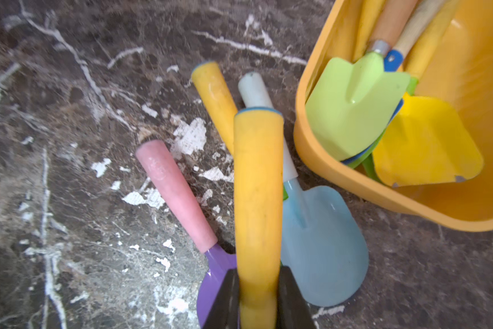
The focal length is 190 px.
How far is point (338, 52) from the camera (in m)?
0.20
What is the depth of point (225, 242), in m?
0.18
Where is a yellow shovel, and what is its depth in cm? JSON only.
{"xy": [426, 151], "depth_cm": 15.7}
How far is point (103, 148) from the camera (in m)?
0.19
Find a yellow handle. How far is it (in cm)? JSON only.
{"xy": [258, 123], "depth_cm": 8.4}
